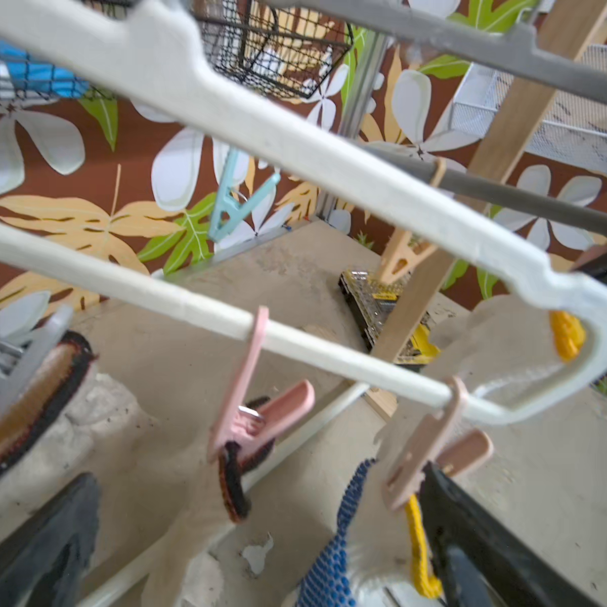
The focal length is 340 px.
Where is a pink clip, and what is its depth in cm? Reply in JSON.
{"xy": [471, 451], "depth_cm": 15.4}
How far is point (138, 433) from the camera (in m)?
0.245
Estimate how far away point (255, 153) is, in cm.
8.1
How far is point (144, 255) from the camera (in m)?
0.511
